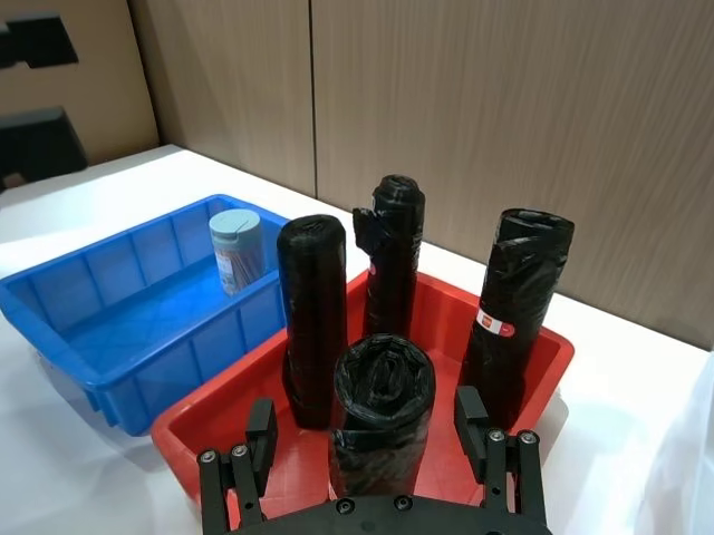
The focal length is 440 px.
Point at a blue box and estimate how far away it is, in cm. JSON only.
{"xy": [129, 312], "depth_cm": 43.1}
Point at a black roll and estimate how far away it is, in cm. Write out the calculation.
Location: (385, 381)
Opposite edges: (335, 412), (428, 420)
Size in pixels = √((428 − 335)² + (420 − 412)²) = 93 px
Physical size ≈ 3.4 cm
Depth = focal length × physical size / size in pixels = 440 × 3.4 / 93 = 16.1 cm
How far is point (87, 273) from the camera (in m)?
0.408
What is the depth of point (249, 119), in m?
0.673
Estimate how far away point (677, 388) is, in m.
0.376
